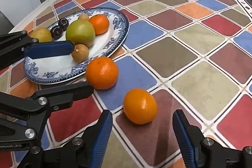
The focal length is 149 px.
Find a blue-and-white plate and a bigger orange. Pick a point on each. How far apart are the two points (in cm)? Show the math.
Blue-and-white plate: at (121, 32), depth ≈ 23.3 cm
Bigger orange: at (102, 72), depth ≈ 15.9 cm
Offset across the image ≈ 6.6 cm
Depth offset = 23.3 − 15.9 = 7.4 cm
Total distance = √(offset across the image² + depth offset²) = √(6.6² + 7.4²) = 9.9 cm
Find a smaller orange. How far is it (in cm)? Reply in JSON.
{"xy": [140, 106], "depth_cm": 13.3}
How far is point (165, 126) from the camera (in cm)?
14.3
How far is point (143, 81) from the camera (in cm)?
18.4
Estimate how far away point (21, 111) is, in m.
0.078
